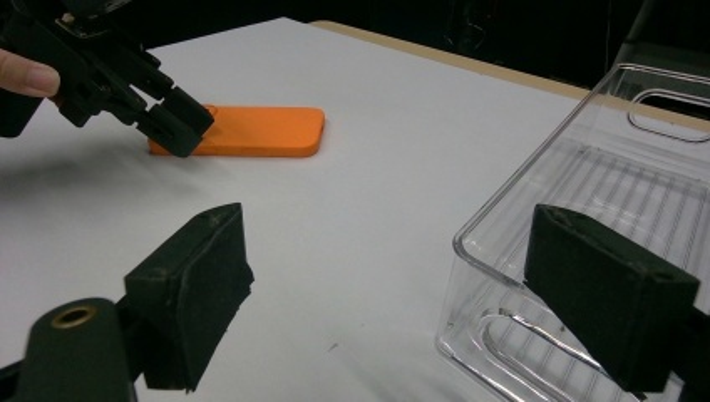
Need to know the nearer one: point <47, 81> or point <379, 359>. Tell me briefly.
Point <379, 359> is nearer.
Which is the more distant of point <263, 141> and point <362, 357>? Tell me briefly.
Looks like point <263, 141>.
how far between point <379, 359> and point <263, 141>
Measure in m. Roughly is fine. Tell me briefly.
I'd say 0.21 metres.
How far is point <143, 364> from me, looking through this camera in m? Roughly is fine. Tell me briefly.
Somewhere near 0.06 metres.
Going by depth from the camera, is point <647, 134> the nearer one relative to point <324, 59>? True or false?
true
